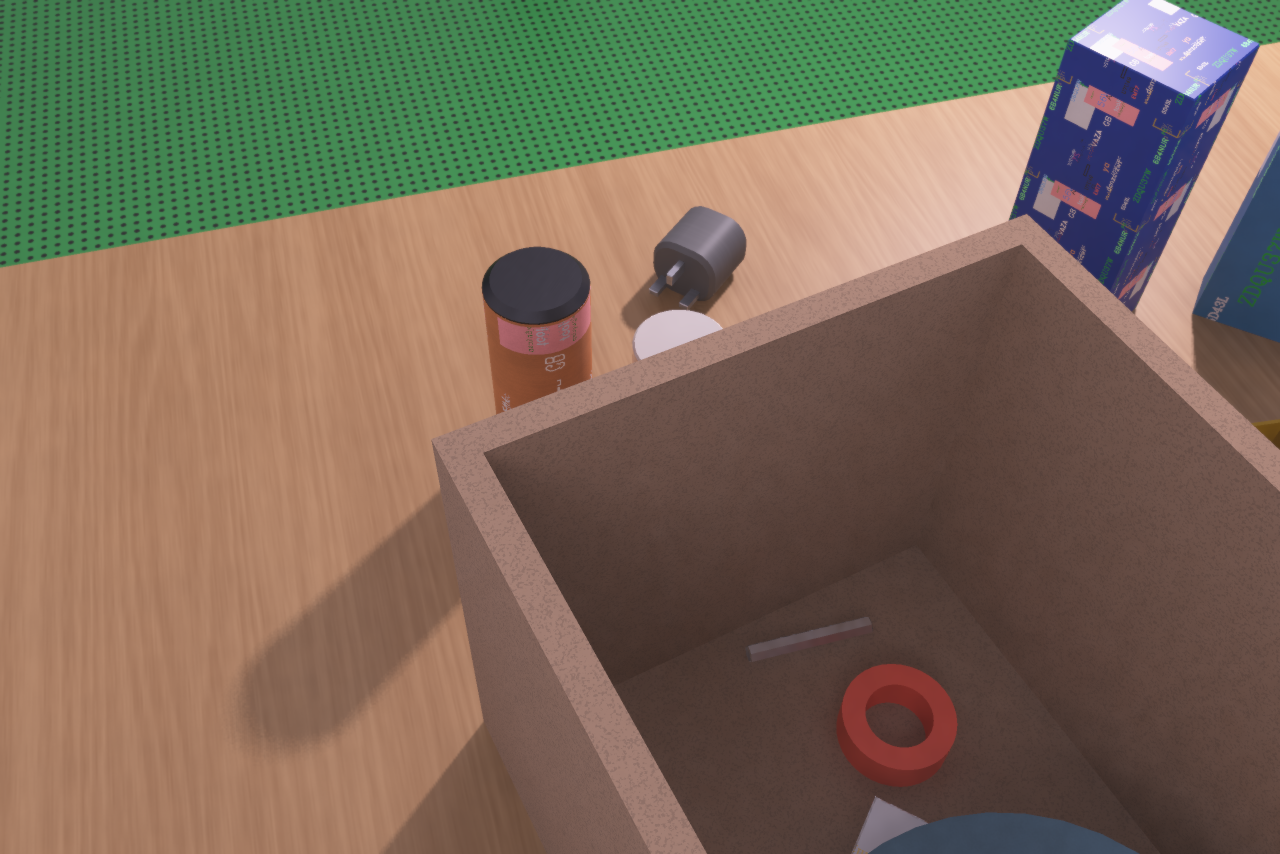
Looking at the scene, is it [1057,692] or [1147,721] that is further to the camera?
[1057,692]

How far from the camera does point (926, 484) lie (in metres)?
0.607

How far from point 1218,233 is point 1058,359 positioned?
410 mm

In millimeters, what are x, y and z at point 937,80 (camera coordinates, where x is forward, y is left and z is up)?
(1950, -476, 555)

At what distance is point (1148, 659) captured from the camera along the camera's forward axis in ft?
1.671

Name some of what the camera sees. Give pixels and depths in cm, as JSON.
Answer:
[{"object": "plug", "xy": [698, 255], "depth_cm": 74.2}]

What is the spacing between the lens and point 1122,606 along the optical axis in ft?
1.681

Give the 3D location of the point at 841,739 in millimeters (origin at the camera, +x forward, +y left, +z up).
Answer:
(578, -96, -148)

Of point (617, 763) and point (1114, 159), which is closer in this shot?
point (617, 763)

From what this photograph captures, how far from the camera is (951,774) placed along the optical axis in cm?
57.4

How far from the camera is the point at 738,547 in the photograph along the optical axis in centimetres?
55.8

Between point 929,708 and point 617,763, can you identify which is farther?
point 929,708

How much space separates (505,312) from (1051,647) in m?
0.302

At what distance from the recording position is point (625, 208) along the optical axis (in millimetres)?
827

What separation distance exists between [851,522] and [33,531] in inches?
17.07

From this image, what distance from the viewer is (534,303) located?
582mm

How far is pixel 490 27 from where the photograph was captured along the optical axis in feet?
6.632

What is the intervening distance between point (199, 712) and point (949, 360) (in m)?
0.391
